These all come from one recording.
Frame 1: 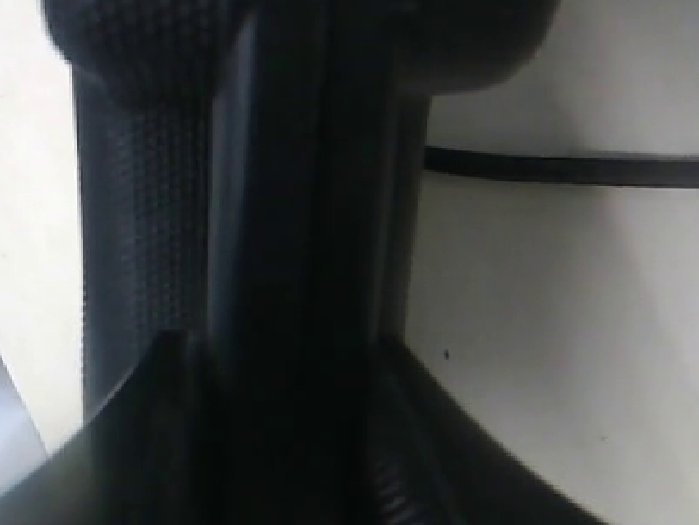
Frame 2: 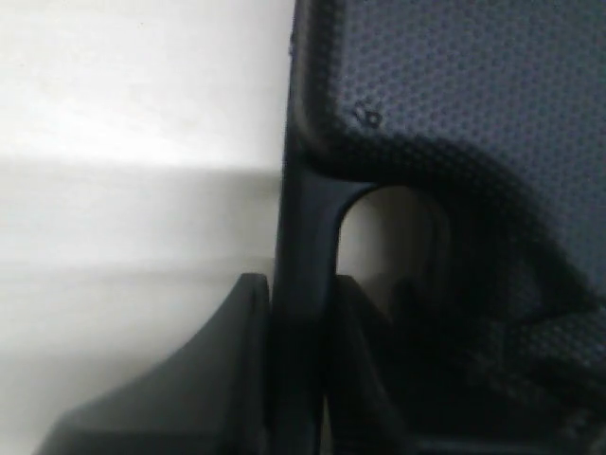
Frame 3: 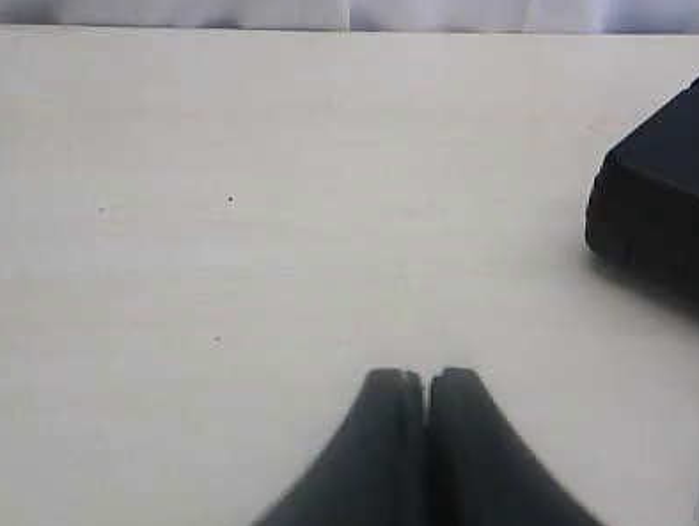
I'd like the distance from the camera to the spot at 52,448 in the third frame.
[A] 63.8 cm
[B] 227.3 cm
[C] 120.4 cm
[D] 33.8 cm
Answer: [D]
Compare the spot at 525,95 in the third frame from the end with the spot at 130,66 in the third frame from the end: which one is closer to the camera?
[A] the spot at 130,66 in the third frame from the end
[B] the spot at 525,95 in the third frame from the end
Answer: [A]
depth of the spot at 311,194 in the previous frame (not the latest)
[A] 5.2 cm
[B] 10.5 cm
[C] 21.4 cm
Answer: [B]
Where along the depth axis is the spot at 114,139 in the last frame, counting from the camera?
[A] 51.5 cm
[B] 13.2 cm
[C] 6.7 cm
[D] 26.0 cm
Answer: [A]
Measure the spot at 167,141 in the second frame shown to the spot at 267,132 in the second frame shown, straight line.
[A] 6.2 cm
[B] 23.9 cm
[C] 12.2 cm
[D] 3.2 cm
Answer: [D]
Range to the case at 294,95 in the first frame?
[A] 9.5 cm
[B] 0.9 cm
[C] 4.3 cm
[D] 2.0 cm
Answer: [A]
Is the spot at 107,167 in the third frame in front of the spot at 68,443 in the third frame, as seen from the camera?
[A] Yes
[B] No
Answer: [B]
